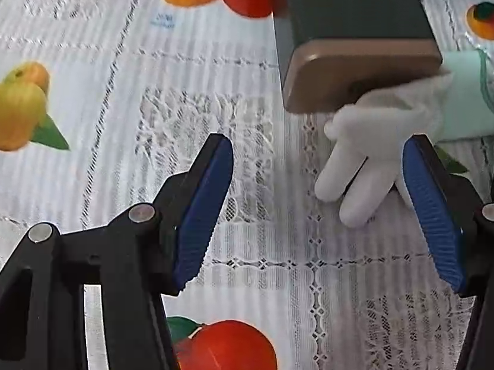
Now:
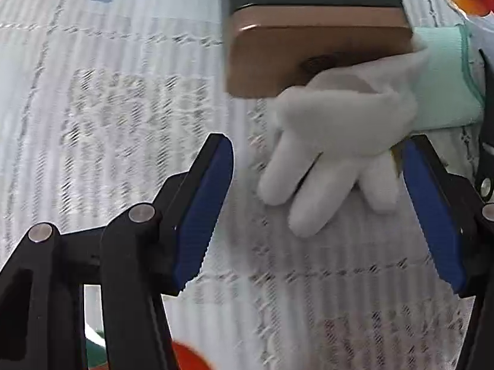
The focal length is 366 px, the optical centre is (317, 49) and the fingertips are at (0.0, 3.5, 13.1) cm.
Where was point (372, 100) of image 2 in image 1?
[409, 116]
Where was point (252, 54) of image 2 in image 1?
[311, 79]
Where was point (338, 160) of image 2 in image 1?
[381, 165]
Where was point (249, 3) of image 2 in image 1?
[310, 37]
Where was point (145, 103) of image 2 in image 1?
[212, 118]
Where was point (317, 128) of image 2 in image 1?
[364, 140]
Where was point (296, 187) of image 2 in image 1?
[346, 188]
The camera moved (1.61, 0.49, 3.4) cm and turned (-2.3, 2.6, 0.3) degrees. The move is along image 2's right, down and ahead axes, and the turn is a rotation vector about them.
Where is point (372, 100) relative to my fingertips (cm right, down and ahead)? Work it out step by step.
Match in image 1: (409, 116)
Lens distortion: too large to triangulate
Depth by eye ≈ 14.9 cm
Right of the camera = (x - centre x) * depth / focal length = (372 - 317) * 14.9 / 366 = 2.2 cm
Down from the camera = (y - centre y) * depth / focal length = (100 - 49) * 14.9 / 366 = 2.1 cm
From the fingertips = (right, down, depth) - fingertips = (2.2, 2.1, 14.9) - (0.0, 3.5, 13.1) = (2.2, -1.4, 1.8) cm
If I closed now, would that point be between the fingertips? no
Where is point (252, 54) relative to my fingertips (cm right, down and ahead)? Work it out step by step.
Match in image 1: (311, 79)
Lens distortion: small
Corrected for the turn = (311, 79) rotated by (2.3, -2.6, -0.3) degrees = (295, 64)
Disparity in x = 295 - 252 = 43 px
Pixels from centre = 295 - 317 = -22 px
Depth = (focal length * move right - pixels from centre * move ahead) / disparity = (366 * 1.61 - (-22) * 3.4) / 43 = (589.26 - (-74.8)) / 43 = 664.06 / 43 = 15.4 cm
Right of the camera = (x - centre x) * depth / focal length = (252 - 317) * 15.4 / 366 = -2.7 cm
Down from the camera = (y - centre y) * depth / focal length = (54 - 49) * 15.4 / 366 = 0.2 cm
From the fingertips = (right, down, depth) - fingertips = (-2.7, 0.2, 15.4) - (0.0, 3.5, 13.1) = (-2.7, -3.3, 2.3) cm
If I closed now, would that point be between the fingertips? no
